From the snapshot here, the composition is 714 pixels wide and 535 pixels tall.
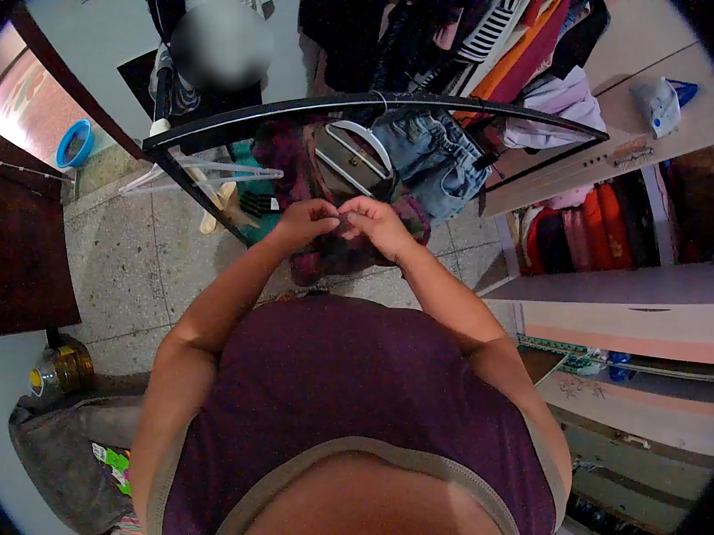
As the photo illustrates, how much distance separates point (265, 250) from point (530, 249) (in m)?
1.705

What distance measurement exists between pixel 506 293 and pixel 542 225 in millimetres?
530

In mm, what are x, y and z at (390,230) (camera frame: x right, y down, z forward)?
(51, -56, 414)

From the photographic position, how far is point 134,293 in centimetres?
111.9

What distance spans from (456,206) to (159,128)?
66.0 cm

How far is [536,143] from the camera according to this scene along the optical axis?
2.761ft

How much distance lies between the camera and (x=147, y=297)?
1.152 m

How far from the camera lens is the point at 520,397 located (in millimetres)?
214

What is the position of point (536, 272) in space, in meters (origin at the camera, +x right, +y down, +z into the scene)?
(1.169, 0.033, 1.513)

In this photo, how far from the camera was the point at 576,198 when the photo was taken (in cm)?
111.6

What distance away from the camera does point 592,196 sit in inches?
43.09

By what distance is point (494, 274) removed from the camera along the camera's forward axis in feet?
5.653

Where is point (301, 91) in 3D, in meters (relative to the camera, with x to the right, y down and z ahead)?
(-0.256, -0.838, 1.089)

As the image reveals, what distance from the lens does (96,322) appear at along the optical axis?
1018 millimetres

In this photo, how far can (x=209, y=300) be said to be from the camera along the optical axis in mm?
345
